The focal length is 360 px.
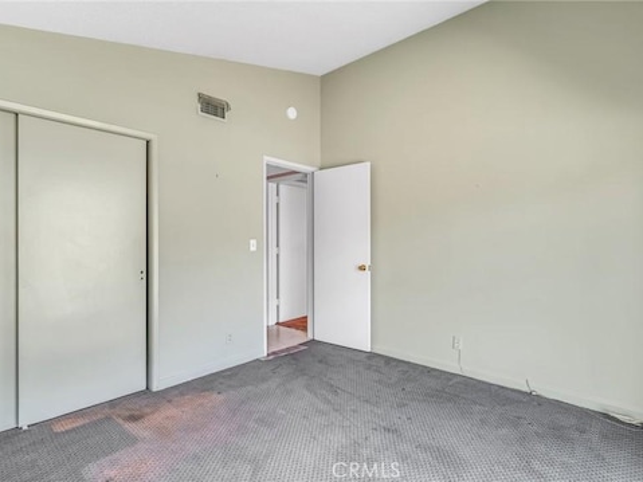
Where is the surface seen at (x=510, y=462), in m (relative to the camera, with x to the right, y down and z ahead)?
(1.04, 1.22, 2.01)

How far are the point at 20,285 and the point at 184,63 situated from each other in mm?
2101

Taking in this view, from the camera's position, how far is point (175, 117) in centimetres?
304

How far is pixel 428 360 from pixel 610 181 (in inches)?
81.5

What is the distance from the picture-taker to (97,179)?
264 cm

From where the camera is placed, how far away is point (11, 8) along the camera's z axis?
208 cm

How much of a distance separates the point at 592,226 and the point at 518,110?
3.48ft

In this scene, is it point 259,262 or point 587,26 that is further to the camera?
point 259,262

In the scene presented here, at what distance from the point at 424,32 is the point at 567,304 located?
271cm

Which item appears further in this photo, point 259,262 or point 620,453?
point 259,262

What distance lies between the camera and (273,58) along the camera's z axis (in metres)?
3.52

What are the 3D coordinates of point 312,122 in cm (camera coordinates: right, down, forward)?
(-11, -139, 427)

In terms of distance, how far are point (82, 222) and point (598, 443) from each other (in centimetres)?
365

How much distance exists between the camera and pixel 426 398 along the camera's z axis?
9.25 ft

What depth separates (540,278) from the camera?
2.86 metres

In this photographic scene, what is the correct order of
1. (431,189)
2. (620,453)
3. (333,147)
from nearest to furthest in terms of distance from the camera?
1. (620,453)
2. (431,189)
3. (333,147)

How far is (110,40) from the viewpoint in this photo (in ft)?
8.73

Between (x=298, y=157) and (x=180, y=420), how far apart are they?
2.80 metres

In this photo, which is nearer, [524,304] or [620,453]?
[620,453]

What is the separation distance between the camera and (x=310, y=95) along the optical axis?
168 inches

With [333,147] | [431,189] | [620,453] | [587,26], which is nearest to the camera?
[620,453]

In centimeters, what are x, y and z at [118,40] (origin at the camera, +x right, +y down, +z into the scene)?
(-150, -148, 269)

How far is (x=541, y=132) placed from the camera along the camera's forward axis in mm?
2832
